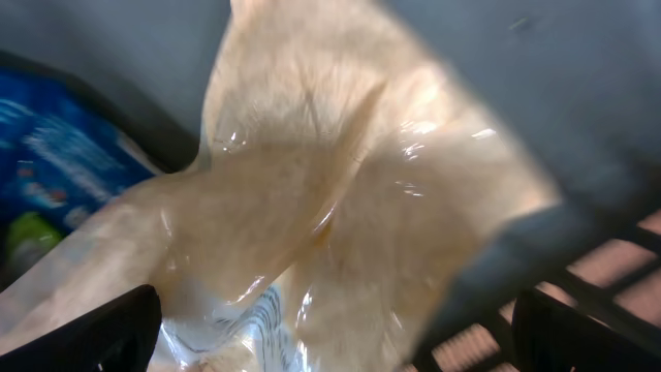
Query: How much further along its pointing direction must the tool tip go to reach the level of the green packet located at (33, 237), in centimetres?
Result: approximately 2.6 centimetres
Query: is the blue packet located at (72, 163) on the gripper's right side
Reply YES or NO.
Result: NO
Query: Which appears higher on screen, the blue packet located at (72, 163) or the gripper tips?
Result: the blue packet located at (72, 163)
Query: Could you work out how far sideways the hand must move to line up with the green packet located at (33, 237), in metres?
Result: left: 0.104 metres
